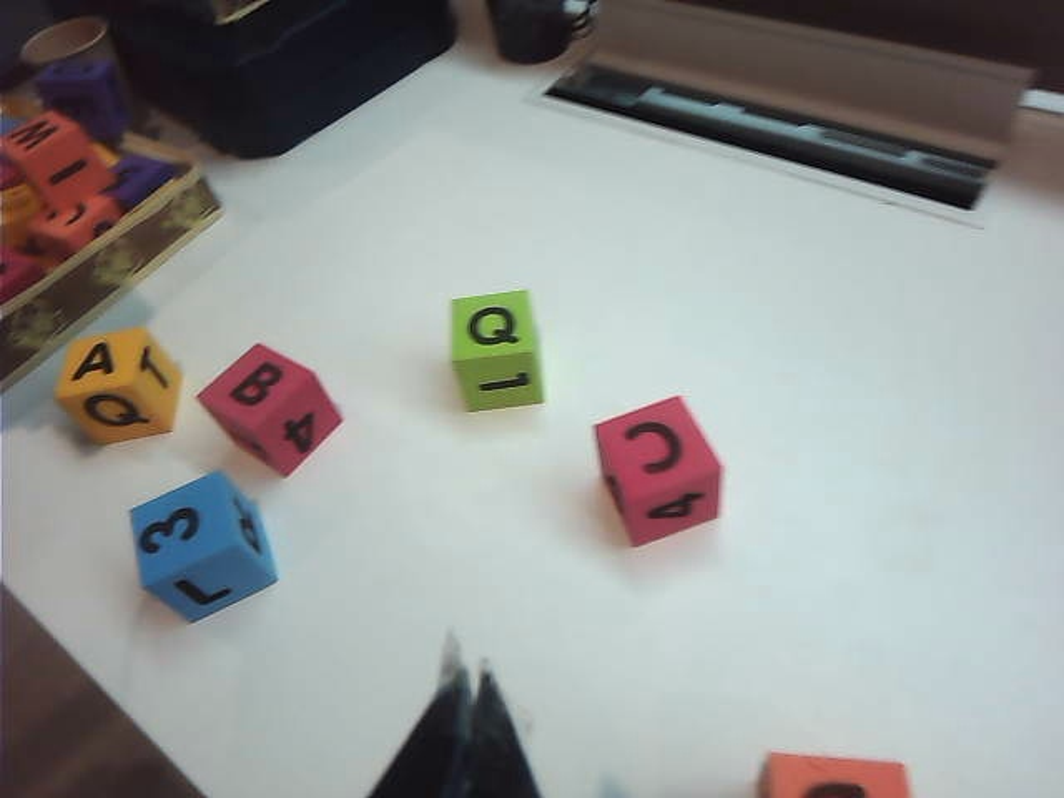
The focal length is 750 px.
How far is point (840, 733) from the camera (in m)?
0.338
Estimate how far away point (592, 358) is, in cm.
49.3
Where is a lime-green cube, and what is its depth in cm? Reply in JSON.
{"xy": [492, 328], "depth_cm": 45.2}
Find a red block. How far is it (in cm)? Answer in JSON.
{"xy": [662, 469], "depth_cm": 37.6}
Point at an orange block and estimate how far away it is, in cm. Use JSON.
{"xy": [50, 148], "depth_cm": 55.4}
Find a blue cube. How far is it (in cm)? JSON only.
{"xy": [205, 556], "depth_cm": 37.9}
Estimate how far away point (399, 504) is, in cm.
44.2
